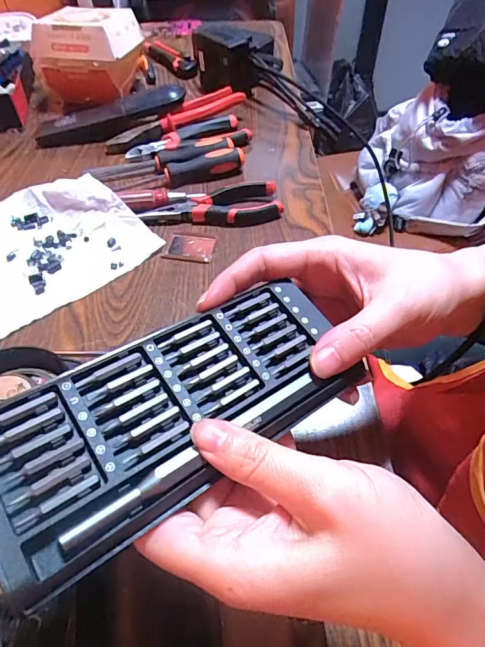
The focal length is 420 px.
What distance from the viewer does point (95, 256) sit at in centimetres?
41.8

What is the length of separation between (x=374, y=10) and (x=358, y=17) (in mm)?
138

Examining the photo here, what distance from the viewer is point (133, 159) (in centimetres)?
50.5

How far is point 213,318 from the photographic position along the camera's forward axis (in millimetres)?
189

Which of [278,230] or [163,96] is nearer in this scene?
[278,230]

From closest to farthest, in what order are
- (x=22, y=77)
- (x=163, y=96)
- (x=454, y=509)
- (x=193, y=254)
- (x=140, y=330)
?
1. (x=454, y=509)
2. (x=140, y=330)
3. (x=193, y=254)
4. (x=163, y=96)
5. (x=22, y=77)

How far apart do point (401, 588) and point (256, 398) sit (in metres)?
0.079

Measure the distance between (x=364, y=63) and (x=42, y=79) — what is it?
4.399 ft

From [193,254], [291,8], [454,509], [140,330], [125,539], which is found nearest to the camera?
[125,539]

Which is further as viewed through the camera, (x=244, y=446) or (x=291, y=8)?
(x=291, y=8)

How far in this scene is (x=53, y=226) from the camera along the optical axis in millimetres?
441

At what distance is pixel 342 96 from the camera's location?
1550 millimetres

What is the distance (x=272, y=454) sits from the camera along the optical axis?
14.2cm

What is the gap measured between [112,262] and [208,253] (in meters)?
0.094

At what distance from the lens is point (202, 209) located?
17.33 inches

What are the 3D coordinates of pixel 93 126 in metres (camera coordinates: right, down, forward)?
(-0.186, -0.247, 0.525)

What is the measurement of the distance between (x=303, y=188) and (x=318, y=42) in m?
0.954

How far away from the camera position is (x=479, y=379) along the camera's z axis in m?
0.270

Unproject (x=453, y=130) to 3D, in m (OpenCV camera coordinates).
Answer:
(0.363, -0.332, 0.720)

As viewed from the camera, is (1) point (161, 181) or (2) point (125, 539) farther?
(1) point (161, 181)

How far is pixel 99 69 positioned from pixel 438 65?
0.546 metres

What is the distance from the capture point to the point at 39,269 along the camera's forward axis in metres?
0.402

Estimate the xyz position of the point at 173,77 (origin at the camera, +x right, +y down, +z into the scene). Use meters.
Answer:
(-0.112, -0.397, 0.677)
